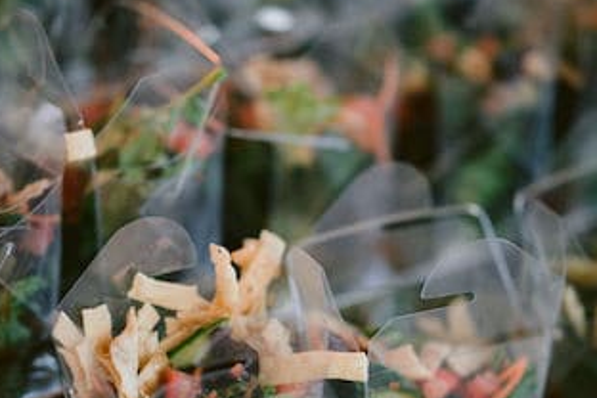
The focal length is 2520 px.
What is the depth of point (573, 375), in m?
0.757
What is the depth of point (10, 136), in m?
0.741
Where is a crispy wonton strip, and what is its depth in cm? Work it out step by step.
Position in the image: (312, 368)
Edge pixels: (259, 370), (366, 364)
Apparent size = √((366 - 259)² + (370 - 364)²) = 107 px
Physical size ≈ 2.8 cm
Distance from the camera = focal length · physical size / apparent size = 2520 · 2.8 / 107 = 65.9 cm
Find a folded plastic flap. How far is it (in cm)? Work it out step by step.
Position in the image: (131, 259)
Edge pixels: (60, 305), (184, 230)
Apparent size = √((184 - 60)² + (305 - 230)²) = 145 px
Physical size ≈ 4.0 cm
Distance from the camera = focal length · physical size / apparent size = 2520 · 4.0 / 145 = 69.5 cm
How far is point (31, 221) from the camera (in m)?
0.725
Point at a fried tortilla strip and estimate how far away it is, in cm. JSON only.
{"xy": [127, 372], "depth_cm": 65.4}
